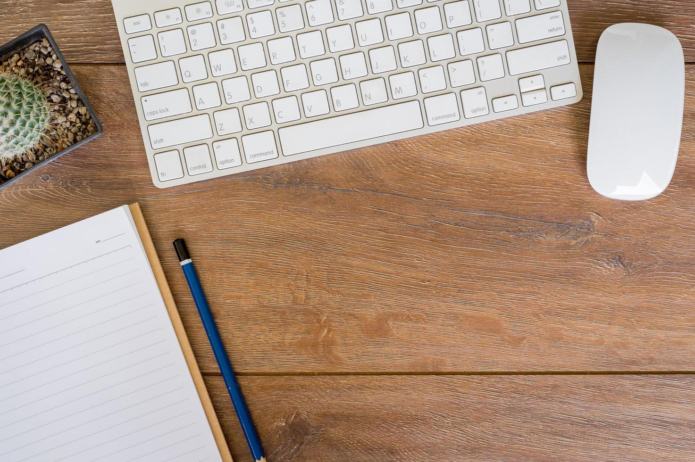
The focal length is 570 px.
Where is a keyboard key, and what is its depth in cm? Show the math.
Position in the image: (350, 128)
Endpoints: (280, 142), (421, 113)
Size in pixels = sqrt((421 - 280)**2 + (142 - 113)**2) = 144 px
Real size ~ 9.3 cm
Depth = focal length * real size / size in pixels = 570 * 9.3 / 144 = 36.8 cm
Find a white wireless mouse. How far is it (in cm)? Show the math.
Position in the image: (635, 112)
Endpoints: (628, 199), (643, 24)
Size in pixels = sqrt((643 - 628)**2 + (199 - 24)**2) = 176 px
Real size ~ 11.0 cm
Depth = focal length * real size / size in pixels = 570 * 11.0 / 176 = 35.6 cm
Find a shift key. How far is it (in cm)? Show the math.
Position in the image: (180, 131)
Endpoints: (149, 137), (211, 125)
Size in pixels = sqrt((211 - 149)**2 + (137 - 125)**2) = 63 px
Real size ~ 4.1 cm
Depth = focal length * real size / size in pixels = 570 * 4.1 / 63 = 37.1 cm
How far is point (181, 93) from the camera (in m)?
0.370
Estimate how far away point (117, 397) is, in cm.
37.6
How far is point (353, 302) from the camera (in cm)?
39.0
